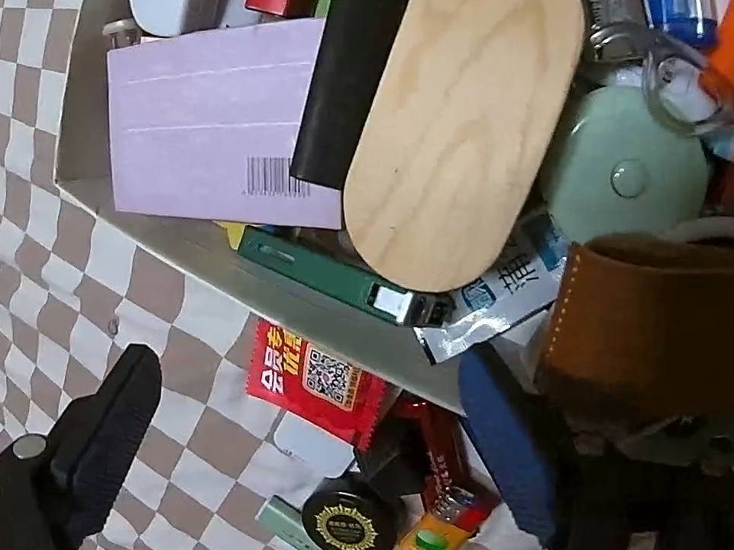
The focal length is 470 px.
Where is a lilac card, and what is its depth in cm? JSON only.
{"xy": [202, 120], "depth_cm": 15.2}
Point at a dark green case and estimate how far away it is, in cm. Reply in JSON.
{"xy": [310, 265], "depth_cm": 14.5}
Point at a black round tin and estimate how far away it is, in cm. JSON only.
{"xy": [349, 517], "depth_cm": 18.9}
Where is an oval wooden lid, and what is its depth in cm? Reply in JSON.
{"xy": [463, 108], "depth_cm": 10.2}
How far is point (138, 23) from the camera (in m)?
0.169
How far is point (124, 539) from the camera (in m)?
0.304
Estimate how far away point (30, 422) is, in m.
0.342
